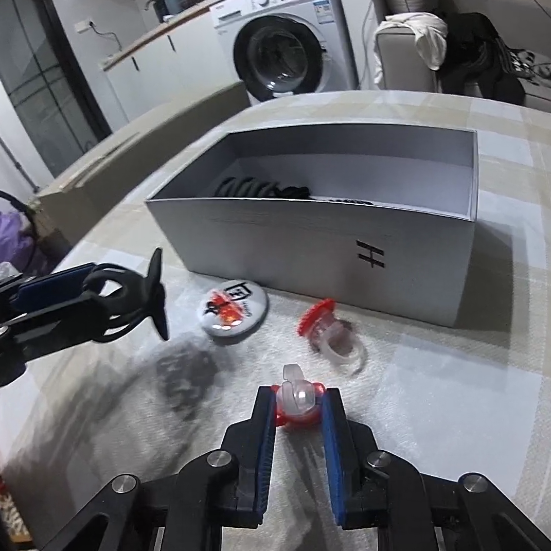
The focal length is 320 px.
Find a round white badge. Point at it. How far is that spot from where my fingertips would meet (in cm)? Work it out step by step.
Where the fingertips would meet: at (302, 401), depth ≈ 12.9 cm
Round white badge: at (234, 306), depth ≈ 17.7 cm
Forward = object depth − fingertip depth = 17.7 − 12.9 = 4.8 cm
Right of the fingertips ≈ -3.8 cm
Down from the fingertips ≈ -4.1 cm
Straight-line distance = √(forward² + right² + down²) = √(4.8² + (-3.8)² + (-4.1)²) = 7.4 cm
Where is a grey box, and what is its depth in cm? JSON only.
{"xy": [383, 232], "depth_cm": 11.8}
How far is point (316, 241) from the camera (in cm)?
13.8
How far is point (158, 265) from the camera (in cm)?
13.8
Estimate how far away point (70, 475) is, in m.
0.14
